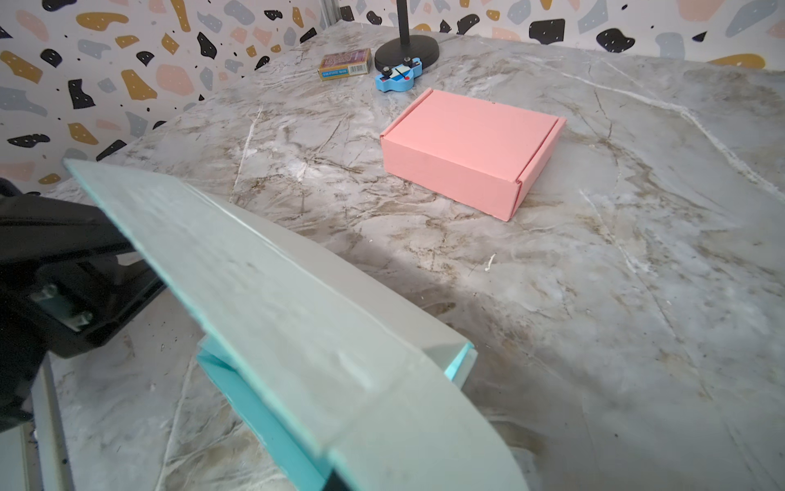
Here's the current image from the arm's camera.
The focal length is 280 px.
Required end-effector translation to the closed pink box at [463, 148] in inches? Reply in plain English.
In the tool frame, the closed pink box is offset from the fingertips by 3.0 in to the right, 1.8 in up and 8.1 in forward.
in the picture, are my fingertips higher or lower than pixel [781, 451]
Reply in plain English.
In the picture, the fingertips appear higher than pixel [781, 451].
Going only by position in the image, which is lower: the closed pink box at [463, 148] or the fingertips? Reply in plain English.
In the image, the fingertips appear lower than the closed pink box at [463, 148].
